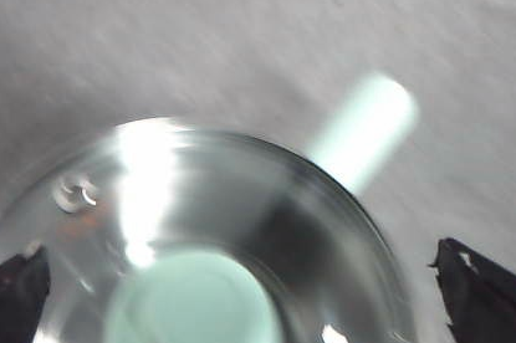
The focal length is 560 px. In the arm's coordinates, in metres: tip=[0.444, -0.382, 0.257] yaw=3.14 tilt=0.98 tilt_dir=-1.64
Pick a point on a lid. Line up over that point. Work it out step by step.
Lid: at (199, 286)
Where the gripper would land: (233, 318)
Gap right in the image ≈ -0.010 m
Gap up in the image ≈ 0.008 m
Image right, in the arm's axes = (cos(yaw), sin(yaw)) = (cos(3.14), sin(3.14)) = (-1.000, 0.002)
Image up, in the arm's axes = (-sin(yaw), cos(yaw)) = (-0.002, -1.000)
Move = gap right · image right + gap up · image up = -0.010 · (-1.000, 0.002) + 0.008 · (-0.002, -1.000) = (0.010, -0.008) m
New position = tip + move = (0.444, -0.382) + (0.010, -0.008) = (0.454, -0.390) m
Distance to move = √(0.010² + (-0.008)²) = 0.013 m
Lined up before the move (within 0.02 m)? 0.013 < 0.02, so yes
